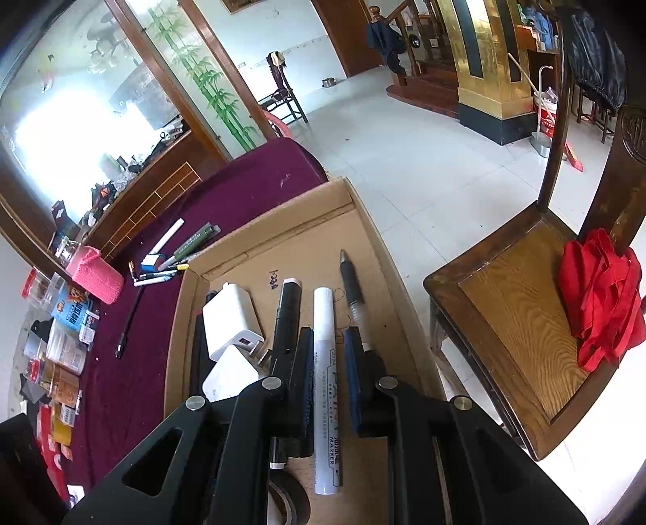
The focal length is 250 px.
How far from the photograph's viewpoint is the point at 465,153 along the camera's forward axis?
134.5 cm

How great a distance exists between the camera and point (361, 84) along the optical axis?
2.983 m

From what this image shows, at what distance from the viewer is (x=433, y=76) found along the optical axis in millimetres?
1817

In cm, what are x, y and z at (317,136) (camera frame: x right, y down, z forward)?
(-6.9, -138.1, 223.6)

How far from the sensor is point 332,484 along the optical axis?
0.100 meters

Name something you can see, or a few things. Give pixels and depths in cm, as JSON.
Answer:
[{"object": "white marker", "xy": [325, 311], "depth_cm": 17.5}]

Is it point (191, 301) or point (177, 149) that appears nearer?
point (191, 301)

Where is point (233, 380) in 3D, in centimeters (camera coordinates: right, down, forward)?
(-6.5, 7.7, 15.8)

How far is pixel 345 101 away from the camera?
2.656 metres

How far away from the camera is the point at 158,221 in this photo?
18.77 inches

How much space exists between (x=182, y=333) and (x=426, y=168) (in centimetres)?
159.3

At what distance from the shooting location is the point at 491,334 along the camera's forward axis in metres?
0.353

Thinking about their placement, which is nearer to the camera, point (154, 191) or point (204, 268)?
point (204, 268)

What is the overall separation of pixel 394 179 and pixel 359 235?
1.407m

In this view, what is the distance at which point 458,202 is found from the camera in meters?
1.160

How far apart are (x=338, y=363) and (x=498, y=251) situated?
45.4 centimetres

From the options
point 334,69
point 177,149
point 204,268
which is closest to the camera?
point 204,268

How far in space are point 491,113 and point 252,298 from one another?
1.903m
